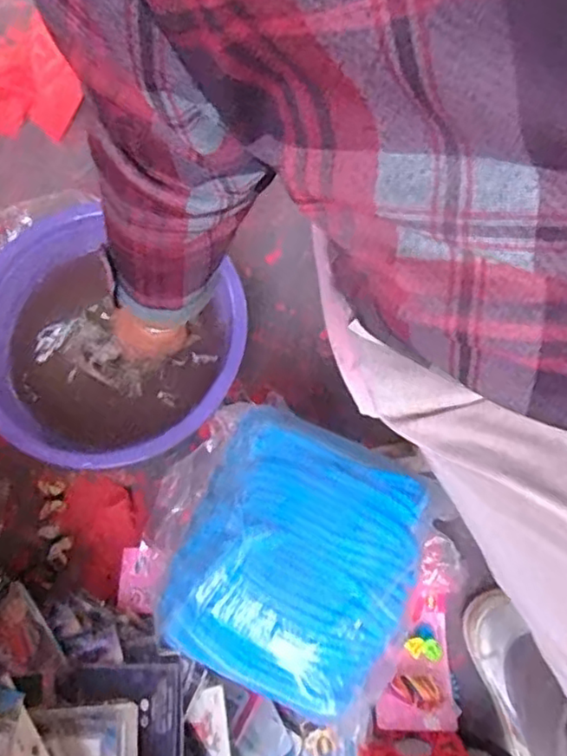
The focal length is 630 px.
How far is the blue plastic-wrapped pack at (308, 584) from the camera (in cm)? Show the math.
Opposite edges: (160, 527), (404, 638)
Actual size ≈ 23.7 cm
Size in pixels = √((404 - 160)² + (638 - 527)²) = 268 px
Distance from the camera = focal length · actual size / size in pixels = 630 · 23.7 / 268 = 55.7 cm
